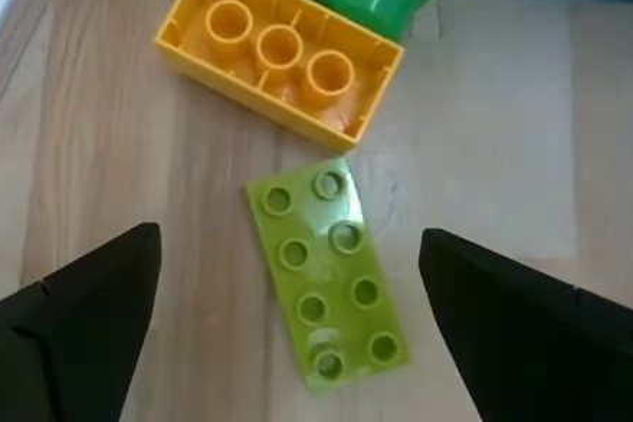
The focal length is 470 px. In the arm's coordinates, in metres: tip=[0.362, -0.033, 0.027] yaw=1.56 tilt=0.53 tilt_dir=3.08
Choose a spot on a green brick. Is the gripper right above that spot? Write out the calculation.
Green brick: at (315, 239)
Going straight down, the gripper lands at: (280, 244)
Error right in the image ≈ 0.010 m
Error up in the image ≈ 0.002 m
Image right, in the arm's axes = (cos(yaw), sin(yaw)) = (cos(1.56), sin(1.56)) = (0.011, 1.000)
Image up, in the arm's axes = (-sin(yaw), cos(yaw)) = (-1.000, 0.011)
Move = error right × image right + error up × image up = 0.010 × (0.011, 1.000) + 0.002 × (-1.000, 0.011) = (-0.002, 0.010) m
Target = tip + move = (0.362, -0.033) + (-0.002, 0.010) = (0.360, -0.023) m
Distance to move = √((-0.002)² + 0.010²) = 0.010 m
Lined up (within 0.02 m)? 0.010 < 0.02, so yes
